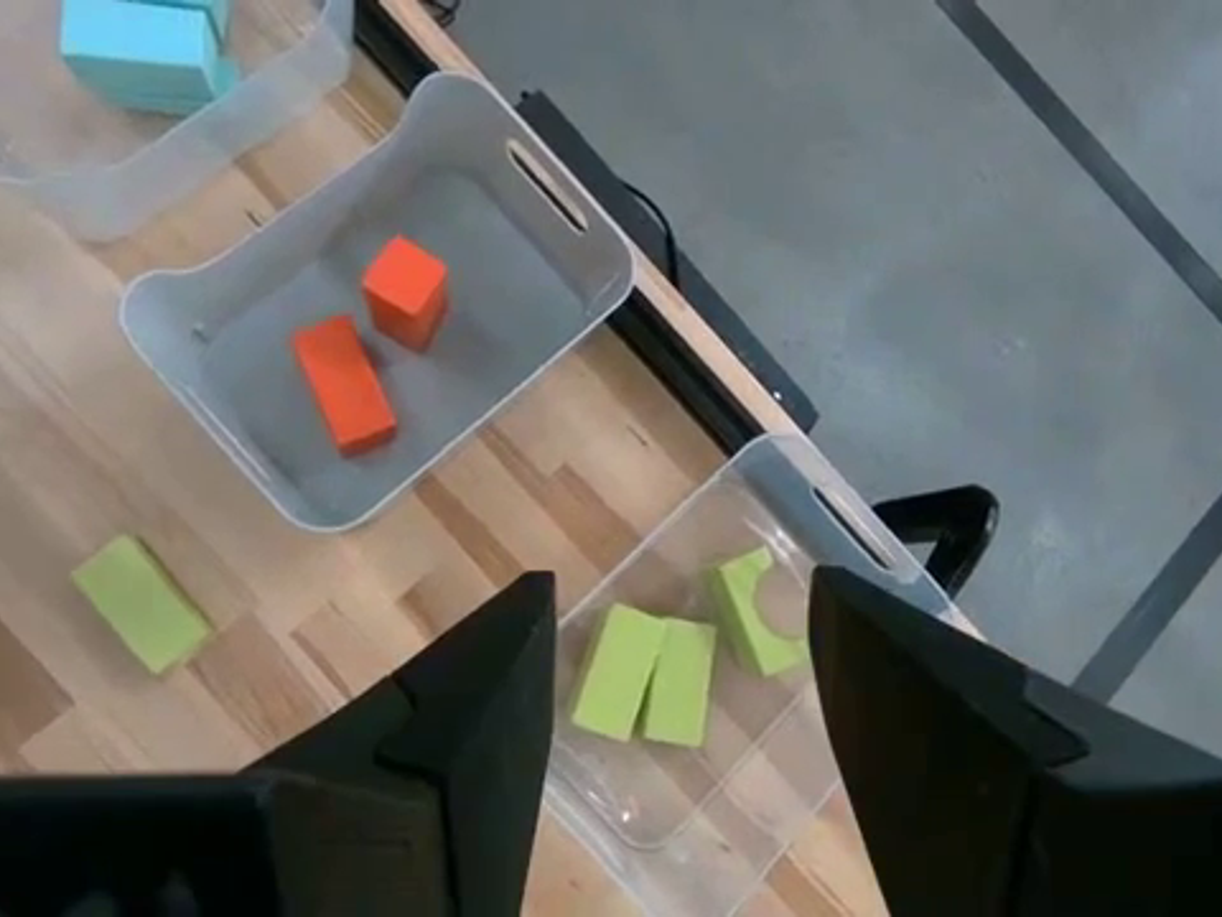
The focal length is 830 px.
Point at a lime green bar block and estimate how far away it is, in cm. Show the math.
Location: (128, 587)
Edges: (99, 553), (186, 656)
Size in pixels = sqrt((186 - 99)^2 + (656 - 553)^2) = 135 px
Actual size: about 6.4 cm
Depth = focal length * actual size / size in pixels = 830 * 6.4 / 135 = 39.3 cm
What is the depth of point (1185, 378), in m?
1.620
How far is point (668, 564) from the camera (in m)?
0.452
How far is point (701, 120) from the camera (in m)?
1.510
